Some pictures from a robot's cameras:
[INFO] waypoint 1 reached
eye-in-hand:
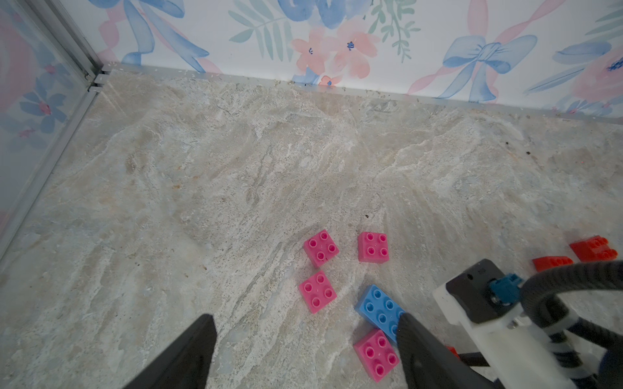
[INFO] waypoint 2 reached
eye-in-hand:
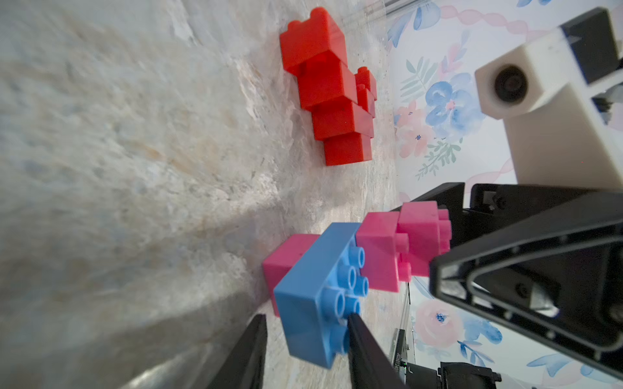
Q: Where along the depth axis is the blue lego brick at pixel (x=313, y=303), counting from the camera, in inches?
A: 3
